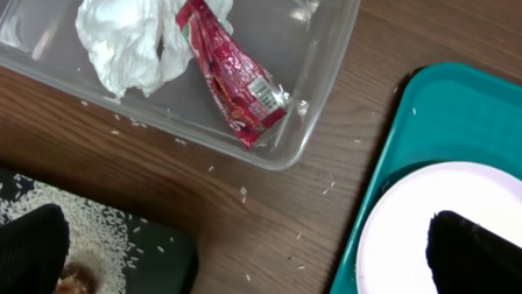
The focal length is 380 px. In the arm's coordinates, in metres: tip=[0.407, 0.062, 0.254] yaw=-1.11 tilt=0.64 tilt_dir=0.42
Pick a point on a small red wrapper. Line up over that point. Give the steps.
Small red wrapper: pixel (231, 74)
Spot straight below the gripper: (240, 181)
Error right in the picture: about -0.010 m
Error up in the picture: about 0.093 m
Picture right, in the arm's axes = (cos(yaw), sin(yaw)) = (cos(-1.11), sin(-1.11)) = (0.445, -0.896)
Picture up, in the arm's axes = (-sin(yaw), cos(yaw)) = (0.896, 0.445)
Move = error right * picture right + error up * picture up = -0.010 * (0.445, -0.896) + 0.093 * (0.896, 0.445) = (0.079, 0.050) m
Goal = tip + move = (0.407, 0.062) + (0.079, 0.050) = (0.486, 0.112) m
Distance to move = sqrt(0.079^2 + 0.050^2) = 0.093 m
Lined up to begin with (within 0.02 m)? 0.093 >= 0.02, so no
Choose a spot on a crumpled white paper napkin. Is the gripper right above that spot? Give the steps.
Crumpled white paper napkin: pixel (138, 15)
Spot straight below the gripper: (240, 181)
Error right in the picture: about -0.097 m
Error up in the picture: about 0.149 m
Picture right, in the arm's axes = (cos(yaw), sin(yaw)) = (cos(-1.11), sin(-1.11)) = (0.445, -0.896)
Picture up, in the arm's axes = (-sin(yaw), cos(yaw)) = (0.896, 0.445)
Move = error right * picture right + error up * picture up = -0.097 * (0.445, -0.896) + 0.149 * (0.896, 0.445) = (0.090, 0.153) m
Goal = tip + move = (0.407, 0.062) + (0.090, 0.153) = (0.497, 0.215) m
Distance to move = sqrt(0.090^2 + 0.153^2) = 0.178 m
Lined up (within 0.02 m)? 0.178 >= 0.02, so no
